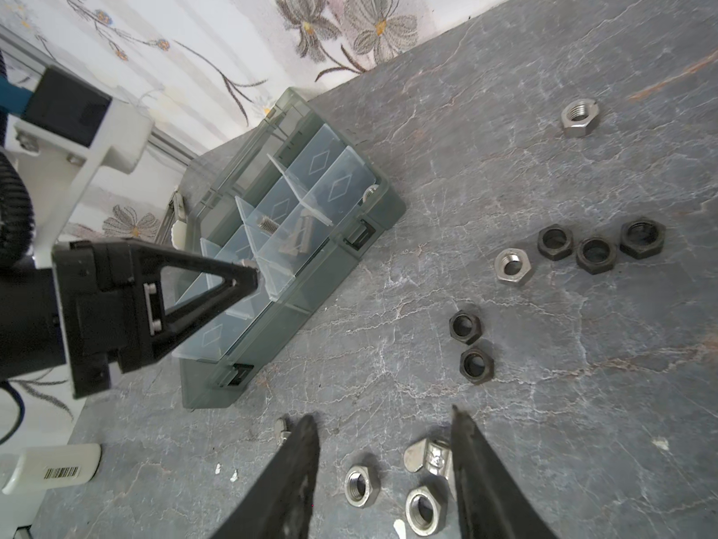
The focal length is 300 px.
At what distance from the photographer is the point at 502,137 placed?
263 mm

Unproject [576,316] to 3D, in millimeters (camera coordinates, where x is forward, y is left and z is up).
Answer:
(186, -141, -28)

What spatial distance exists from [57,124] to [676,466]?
34.2 cm

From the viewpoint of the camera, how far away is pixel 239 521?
64mm

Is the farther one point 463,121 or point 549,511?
point 463,121

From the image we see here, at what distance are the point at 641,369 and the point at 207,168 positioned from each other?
76.1 cm

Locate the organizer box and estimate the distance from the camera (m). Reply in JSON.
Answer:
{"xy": [336, 275], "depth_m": 0.308}

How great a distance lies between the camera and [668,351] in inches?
6.11

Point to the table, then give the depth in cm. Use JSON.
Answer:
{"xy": [639, 373], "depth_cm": 16.0}

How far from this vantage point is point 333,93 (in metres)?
0.473

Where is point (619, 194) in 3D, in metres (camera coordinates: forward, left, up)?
(0.193, -0.179, 0.048)

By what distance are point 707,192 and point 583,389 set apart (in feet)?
0.441

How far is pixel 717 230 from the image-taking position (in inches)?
6.17

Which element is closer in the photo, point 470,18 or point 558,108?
point 558,108

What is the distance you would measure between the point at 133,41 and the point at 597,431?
0.786 metres

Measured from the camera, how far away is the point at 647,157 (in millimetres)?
189

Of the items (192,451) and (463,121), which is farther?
(192,451)

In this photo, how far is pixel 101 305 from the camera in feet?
0.515

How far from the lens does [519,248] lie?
8.74 inches
